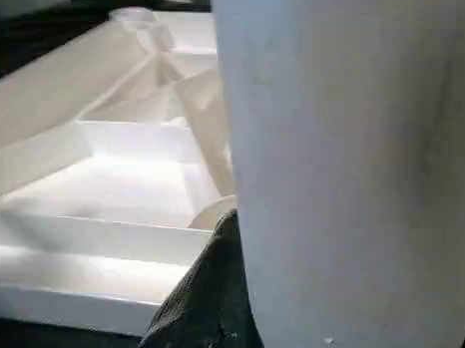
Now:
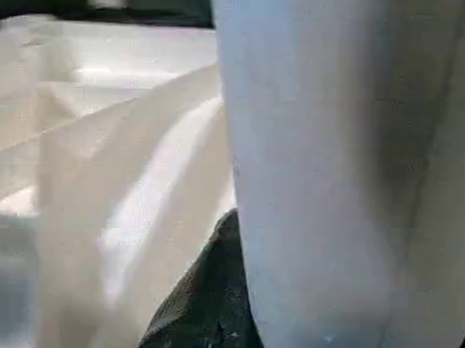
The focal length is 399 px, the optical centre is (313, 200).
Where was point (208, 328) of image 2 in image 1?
on the gripper
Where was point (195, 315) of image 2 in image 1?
on the gripper
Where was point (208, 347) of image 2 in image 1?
on the gripper
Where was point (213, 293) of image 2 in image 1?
on the gripper
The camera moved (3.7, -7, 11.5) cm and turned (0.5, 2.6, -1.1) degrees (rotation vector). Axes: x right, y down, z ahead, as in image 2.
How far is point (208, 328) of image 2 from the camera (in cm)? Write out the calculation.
Match in image 1: it moves with the camera, so can't triangulate
Depth ≈ 6.5 cm
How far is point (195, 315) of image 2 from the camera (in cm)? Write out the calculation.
Match in image 1: it moves with the camera, so can't triangulate
Depth ≈ 6.6 cm
